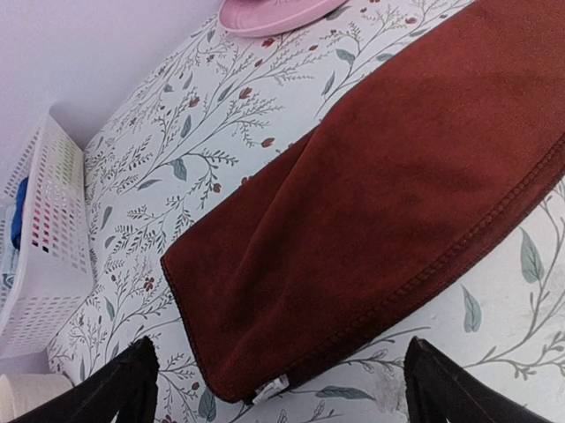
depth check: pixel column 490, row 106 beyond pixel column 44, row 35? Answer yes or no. No.
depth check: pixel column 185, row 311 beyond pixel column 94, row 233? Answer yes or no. No.
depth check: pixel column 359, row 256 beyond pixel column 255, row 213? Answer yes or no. No.
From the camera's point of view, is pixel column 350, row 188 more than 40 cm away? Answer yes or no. No.
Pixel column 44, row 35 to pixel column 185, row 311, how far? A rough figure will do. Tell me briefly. approx 44 cm
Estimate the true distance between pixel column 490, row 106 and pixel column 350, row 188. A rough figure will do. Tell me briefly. About 11 cm.
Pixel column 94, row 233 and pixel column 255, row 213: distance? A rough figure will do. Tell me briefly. Around 25 cm.
